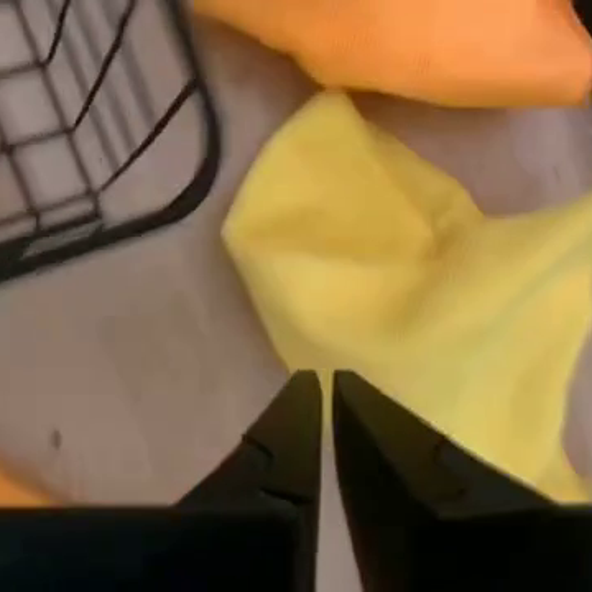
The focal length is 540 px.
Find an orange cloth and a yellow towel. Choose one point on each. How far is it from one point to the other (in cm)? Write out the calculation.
Orange cloth: pixel (446, 51), depth ≈ 21.9 cm
Yellow towel: pixel (416, 293), depth ≈ 22.3 cm
Offset in the image plane ≈ 10.1 cm
Depth offset = 22.3 - 21.9 = 0.4 cm
Total distance = √(offset in the image plane² + depth offset²) = √(10.1² + 0.4²) = 10.1 cm
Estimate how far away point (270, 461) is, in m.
0.067
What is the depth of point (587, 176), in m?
0.301
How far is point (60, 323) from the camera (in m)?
0.229
